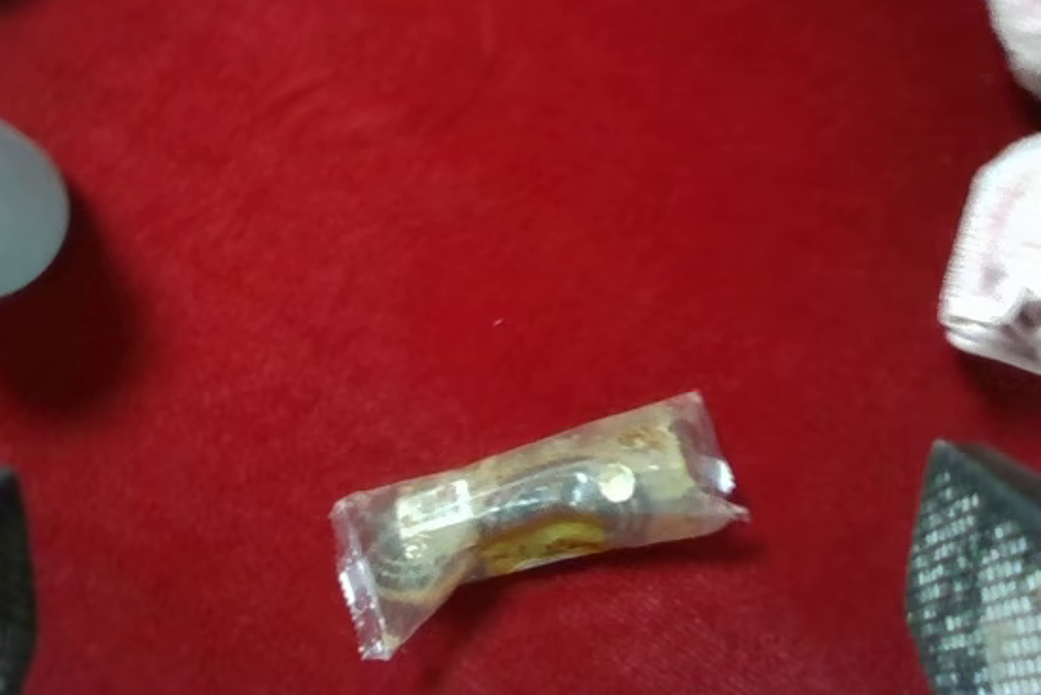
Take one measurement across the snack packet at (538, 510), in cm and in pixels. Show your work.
Physical size ≈ 13.8 cm
Edge pixels: (341, 587), (717, 441)
Size in the image = √((717 − 341)² + (587 − 441)²) = 403 px
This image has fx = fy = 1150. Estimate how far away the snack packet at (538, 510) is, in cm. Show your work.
Distance from the camera = focal length × physical size ÷ size in the image = 1150 × 13.8 ÷ 403 = 39.4 cm
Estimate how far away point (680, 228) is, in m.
0.428
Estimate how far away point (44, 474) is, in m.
0.439
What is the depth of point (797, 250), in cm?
42.1
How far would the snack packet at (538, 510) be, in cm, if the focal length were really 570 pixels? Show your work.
Distance from the camera = focal length × physical size ÷ size in the image = 570 × 13.8 ÷ 403 = 19.5 cm
